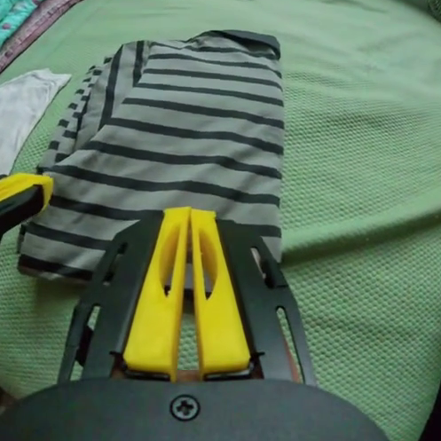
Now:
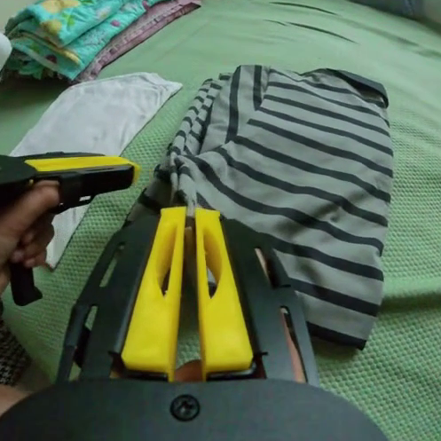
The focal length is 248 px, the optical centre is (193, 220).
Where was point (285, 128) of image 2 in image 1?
[162, 99]
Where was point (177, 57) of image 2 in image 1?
[68, 47]
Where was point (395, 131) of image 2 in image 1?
[289, 80]
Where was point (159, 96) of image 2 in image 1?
[48, 92]
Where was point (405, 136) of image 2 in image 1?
[301, 83]
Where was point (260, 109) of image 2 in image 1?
[138, 85]
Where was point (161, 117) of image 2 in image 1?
[51, 113]
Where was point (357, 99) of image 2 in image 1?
[243, 56]
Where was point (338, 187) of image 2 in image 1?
[222, 148]
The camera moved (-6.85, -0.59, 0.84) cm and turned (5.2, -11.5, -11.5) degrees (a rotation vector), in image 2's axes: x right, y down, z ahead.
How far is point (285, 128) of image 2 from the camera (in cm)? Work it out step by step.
Match in image 1: (162, 99)
Lens distortion: too large to triangulate
Depth: about 28.9 cm
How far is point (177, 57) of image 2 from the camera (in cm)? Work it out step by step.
Match in image 1: (68, 47)
Lens distortion: too large to triangulate
Depth: about 49.9 cm
